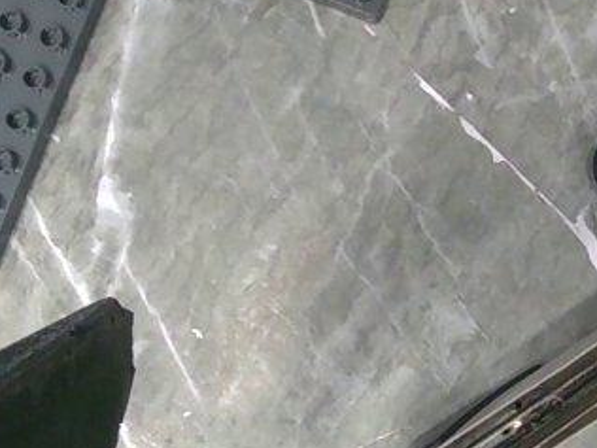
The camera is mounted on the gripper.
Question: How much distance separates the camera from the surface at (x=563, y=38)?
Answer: 0.295 m

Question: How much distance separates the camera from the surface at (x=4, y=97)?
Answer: 0.313 m

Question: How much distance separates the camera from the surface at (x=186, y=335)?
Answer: 0.309 m

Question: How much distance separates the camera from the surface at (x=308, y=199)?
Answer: 0.305 m

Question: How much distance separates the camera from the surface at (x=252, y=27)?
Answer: 0.311 m

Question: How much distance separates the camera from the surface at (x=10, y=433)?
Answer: 0.109 m

